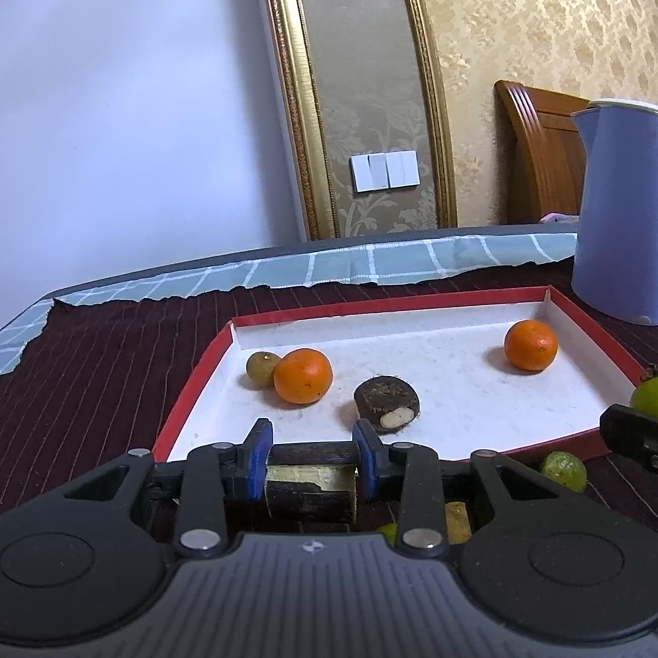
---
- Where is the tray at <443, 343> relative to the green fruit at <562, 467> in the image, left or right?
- left
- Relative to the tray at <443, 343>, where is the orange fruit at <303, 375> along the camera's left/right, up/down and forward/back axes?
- left by 12.1 cm; down by 2.1 cm; back by 5.2 cm
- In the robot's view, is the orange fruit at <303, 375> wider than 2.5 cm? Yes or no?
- yes
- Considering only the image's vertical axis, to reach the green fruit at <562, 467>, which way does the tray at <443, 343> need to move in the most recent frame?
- down
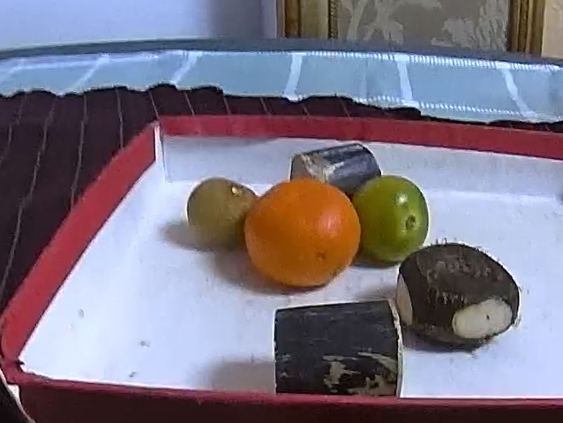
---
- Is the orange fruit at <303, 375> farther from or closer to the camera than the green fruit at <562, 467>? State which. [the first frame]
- farther
